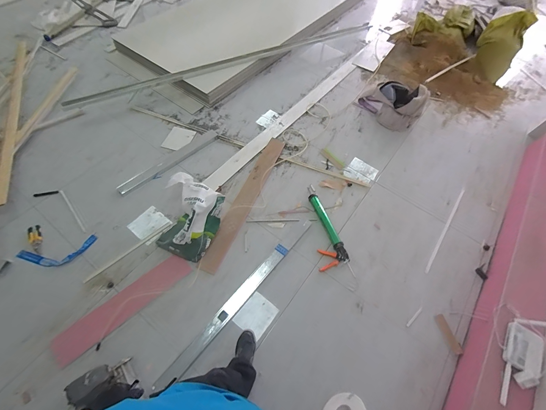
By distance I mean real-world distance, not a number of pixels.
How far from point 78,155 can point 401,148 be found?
2.134 m

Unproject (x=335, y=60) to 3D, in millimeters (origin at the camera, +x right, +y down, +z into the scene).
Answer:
(539, -1248, 2297)

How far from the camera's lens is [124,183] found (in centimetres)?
161.3

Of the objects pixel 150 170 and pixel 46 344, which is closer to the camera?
pixel 46 344

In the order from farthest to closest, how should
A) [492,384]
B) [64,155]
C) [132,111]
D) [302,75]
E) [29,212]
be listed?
[302,75]
[132,111]
[64,155]
[29,212]
[492,384]

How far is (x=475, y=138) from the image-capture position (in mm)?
1911

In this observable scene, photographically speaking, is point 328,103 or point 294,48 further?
point 294,48

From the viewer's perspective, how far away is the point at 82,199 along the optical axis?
4.939 ft

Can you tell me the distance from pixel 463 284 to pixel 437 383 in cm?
55.3

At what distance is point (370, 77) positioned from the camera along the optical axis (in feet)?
7.218

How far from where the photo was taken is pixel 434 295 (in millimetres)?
1415

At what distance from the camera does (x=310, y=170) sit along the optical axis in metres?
1.815

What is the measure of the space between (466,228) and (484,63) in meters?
1.407

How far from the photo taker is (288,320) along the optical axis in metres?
1.337

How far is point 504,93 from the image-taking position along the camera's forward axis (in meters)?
2.092

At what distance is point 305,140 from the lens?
6.349 feet

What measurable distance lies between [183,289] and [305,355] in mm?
672

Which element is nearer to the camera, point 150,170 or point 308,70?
point 150,170

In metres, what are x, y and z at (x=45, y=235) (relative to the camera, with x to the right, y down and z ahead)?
(-1.150, 0.155, 1.347)

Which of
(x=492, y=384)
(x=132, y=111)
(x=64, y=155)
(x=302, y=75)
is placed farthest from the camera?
(x=302, y=75)

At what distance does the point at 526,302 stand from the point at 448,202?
0.666m

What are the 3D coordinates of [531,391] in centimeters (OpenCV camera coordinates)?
(101.2, 73.2, 104.2)

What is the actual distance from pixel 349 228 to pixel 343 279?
0.326m
